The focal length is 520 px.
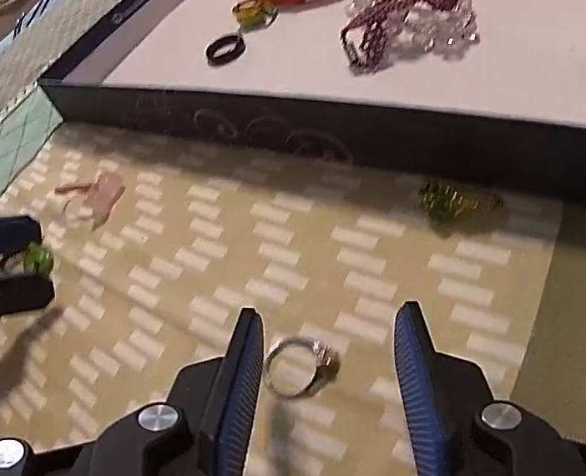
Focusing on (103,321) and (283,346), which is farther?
(103,321)

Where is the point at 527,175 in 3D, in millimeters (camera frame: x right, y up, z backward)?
(71, 18, -143)

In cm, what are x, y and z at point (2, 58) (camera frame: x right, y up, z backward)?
(-29.7, 17.4, -43.5)

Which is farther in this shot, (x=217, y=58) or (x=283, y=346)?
(x=217, y=58)

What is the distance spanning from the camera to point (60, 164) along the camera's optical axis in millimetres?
261

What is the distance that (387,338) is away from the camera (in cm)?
14.0

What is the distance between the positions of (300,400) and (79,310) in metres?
0.100

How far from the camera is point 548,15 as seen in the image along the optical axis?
0.198m

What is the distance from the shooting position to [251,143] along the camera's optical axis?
0.675 feet

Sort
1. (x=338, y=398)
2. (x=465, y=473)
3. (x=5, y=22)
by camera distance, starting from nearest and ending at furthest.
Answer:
(x=465, y=473) → (x=338, y=398) → (x=5, y=22)

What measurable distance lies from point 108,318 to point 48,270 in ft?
0.161

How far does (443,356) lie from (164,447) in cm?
5.7

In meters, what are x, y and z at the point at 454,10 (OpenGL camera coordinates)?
(0.071, 0.100, -0.202)

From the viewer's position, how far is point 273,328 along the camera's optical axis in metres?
0.155

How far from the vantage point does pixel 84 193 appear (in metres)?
0.233

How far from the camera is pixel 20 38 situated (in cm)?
45.3

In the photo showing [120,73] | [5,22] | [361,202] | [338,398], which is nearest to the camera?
[338,398]

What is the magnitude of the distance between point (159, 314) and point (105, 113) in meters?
0.129

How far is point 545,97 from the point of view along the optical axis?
0.171 metres

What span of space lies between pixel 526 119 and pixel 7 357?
0.208m

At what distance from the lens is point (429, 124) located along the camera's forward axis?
147 mm

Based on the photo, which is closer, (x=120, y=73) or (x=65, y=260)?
(x=65, y=260)

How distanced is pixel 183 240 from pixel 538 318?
12.7 centimetres
